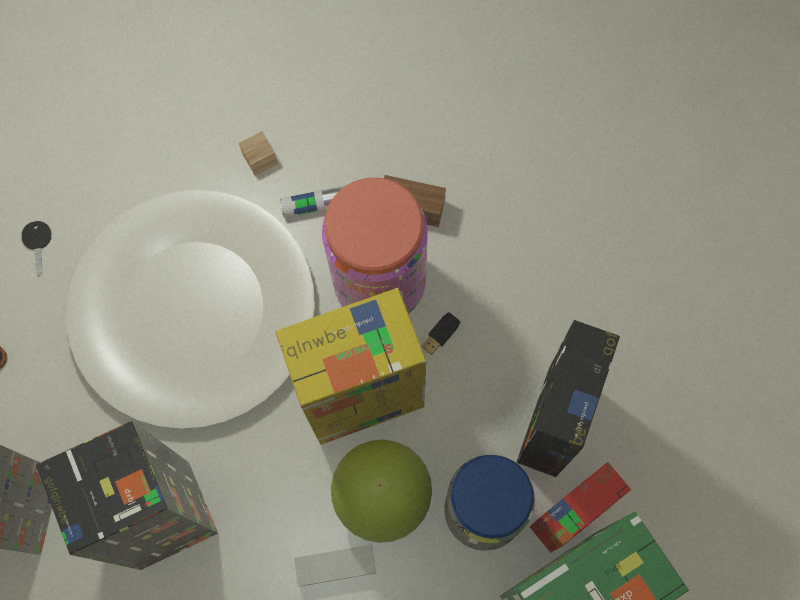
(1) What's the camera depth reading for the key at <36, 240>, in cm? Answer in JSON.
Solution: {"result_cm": 101}
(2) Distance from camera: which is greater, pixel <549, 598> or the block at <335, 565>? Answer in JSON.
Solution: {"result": "block at <335, 565>"}
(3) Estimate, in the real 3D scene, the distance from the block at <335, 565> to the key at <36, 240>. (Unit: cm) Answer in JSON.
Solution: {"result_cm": 41}
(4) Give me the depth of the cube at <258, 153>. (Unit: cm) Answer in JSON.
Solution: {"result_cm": 101}
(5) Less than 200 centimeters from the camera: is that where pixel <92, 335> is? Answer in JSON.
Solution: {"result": true}
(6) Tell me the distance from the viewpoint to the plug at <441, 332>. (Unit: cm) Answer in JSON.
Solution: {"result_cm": 97}
